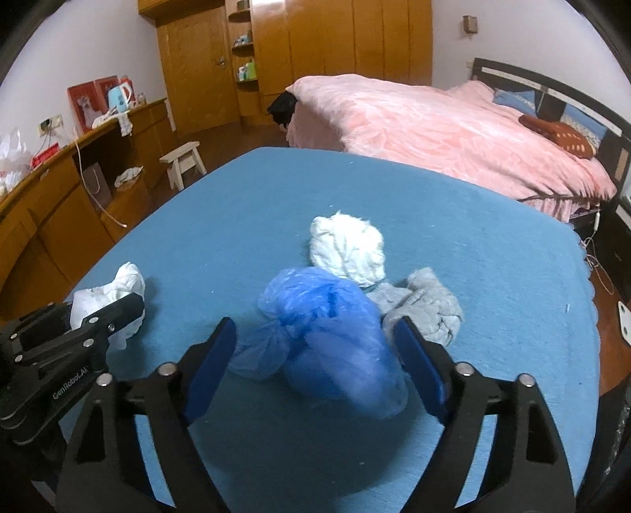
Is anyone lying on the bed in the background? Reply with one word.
No

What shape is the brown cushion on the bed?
The brown cushion is long and roughly oval.

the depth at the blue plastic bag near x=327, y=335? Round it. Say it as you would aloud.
twelve centimetres

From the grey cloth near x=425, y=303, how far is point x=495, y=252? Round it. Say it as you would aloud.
fourteen centimetres

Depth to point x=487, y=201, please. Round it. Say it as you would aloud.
twenty-six centimetres

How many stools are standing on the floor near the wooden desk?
There is one stool near the desk.

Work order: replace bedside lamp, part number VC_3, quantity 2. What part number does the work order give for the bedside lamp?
The part number for the bedside lamp is VC_3.

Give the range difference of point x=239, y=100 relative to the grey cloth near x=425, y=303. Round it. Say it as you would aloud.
two hundred thirty-four centimetres

